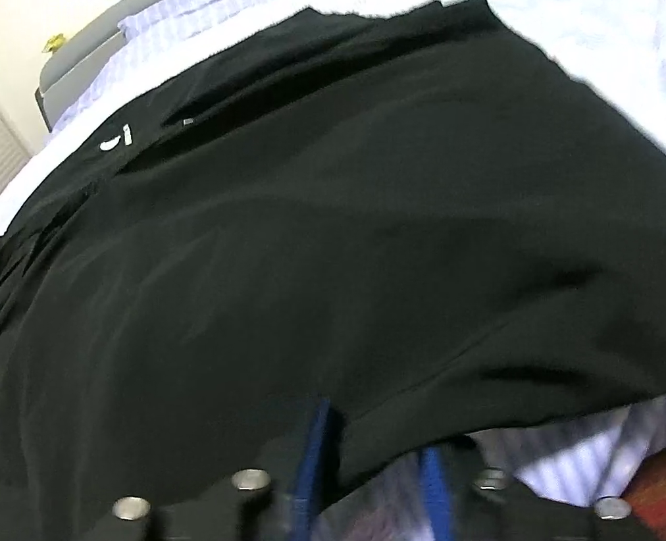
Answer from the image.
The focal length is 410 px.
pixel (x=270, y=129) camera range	8.6 in
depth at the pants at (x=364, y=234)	5.7 in
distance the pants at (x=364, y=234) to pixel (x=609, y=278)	3.3 in
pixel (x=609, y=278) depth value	3.8 in
